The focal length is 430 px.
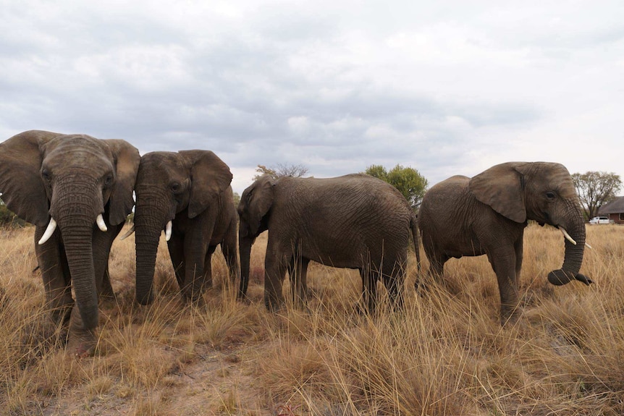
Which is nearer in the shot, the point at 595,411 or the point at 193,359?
the point at 595,411

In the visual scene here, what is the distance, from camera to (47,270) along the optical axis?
4.75 meters

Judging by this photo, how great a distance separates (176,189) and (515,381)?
4517mm

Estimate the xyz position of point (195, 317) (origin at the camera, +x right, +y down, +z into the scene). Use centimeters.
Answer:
(-157, 147, 574)

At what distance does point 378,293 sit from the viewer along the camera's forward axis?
18.9 ft

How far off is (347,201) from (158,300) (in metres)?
3.06

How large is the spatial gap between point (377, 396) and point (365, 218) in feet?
9.06

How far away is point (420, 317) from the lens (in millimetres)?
3881

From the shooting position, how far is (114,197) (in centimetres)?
487

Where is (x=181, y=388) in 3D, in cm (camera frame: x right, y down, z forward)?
(-117, 162, 380)

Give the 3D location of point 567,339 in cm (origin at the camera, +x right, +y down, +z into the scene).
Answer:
(270, 139, 450)

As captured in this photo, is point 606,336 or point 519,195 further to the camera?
point 519,195

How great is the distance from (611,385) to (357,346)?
1.91 meters

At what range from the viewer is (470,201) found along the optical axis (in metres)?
6.24

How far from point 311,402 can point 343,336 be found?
1105mm

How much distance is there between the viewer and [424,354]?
11.8 ft

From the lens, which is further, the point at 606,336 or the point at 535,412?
the point at 606,336

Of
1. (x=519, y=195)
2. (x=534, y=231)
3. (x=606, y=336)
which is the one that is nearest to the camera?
(x=606, y=336)

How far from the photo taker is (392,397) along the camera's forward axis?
3051 mm

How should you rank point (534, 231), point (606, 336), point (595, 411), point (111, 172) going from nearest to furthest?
point (595, 411) → point (606, 336) → point (111, 172) → point (534, 231)

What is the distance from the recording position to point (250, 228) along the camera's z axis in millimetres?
6586

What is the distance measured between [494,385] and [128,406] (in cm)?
295

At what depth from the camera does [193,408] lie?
338 centimetres
